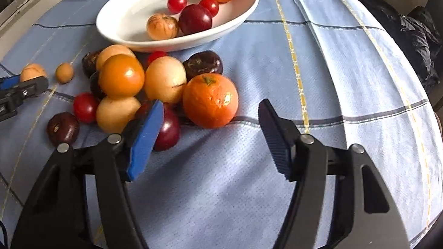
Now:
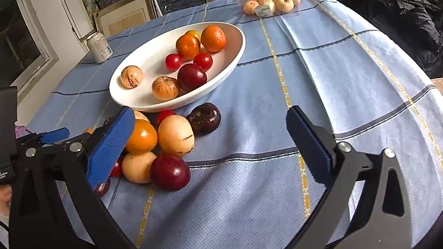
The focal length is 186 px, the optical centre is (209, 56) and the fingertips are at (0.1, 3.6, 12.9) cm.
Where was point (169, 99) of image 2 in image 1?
[166, 38]
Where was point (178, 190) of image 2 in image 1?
[164, 150]
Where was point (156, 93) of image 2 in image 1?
[151, 30]
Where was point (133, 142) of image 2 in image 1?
[113, 81]
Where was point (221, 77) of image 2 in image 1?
[227, 27]
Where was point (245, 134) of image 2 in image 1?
[250, 94]
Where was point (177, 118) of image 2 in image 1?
[171, 61]
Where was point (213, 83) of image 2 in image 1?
[218, 31]
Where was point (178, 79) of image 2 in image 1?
[180, 19]
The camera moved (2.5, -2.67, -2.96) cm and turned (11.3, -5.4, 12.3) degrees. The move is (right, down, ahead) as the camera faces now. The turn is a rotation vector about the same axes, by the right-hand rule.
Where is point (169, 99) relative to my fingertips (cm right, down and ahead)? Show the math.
Match in image 1: (166, 38)
Lens distortion: small
Corrected for the turn = (166, 38) rotated by (-11.3, 5.4, -12.3) degrees = (185, 82)
Disparity in y = 82 - 99 = -17 px
Pixels from centre = 82 - 56 = 26 px
Depth = (focal length * move down - pixels from centre * move ahead) / disparity = (186 * (-2.67) - 26 * (-2.96)) / (-17) = (-496.62 - (-76.96)) / (-17) = -419.66 / (-17) = 24.7 cm
Right of the camera ~ -5.5 cm
Down from the camera ~ 5.9 cm
Offset = (right, down, depth) - fingertips = (-5.5, 5.9, 24.7) - (0.1, 3.6, 12.9) = (-5.6, 2.3, 11.8) cm
Between the fingers? no
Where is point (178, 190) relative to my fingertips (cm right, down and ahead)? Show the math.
Match in image 1: (164, 150)
Lens distortion: too large to triangulate
Estimated depth ~ 14.4 cm
Right of the camera ~ -3.0 cm
Down from the camera ~ 13.0 cm
Offset = (right, down, depth) - fingertips = (-3.0, 13.0, 14.4) - (0.1, 3.6, 12.9) = (-3.1, 9.4, 1.5) cm
Between the fingers? no
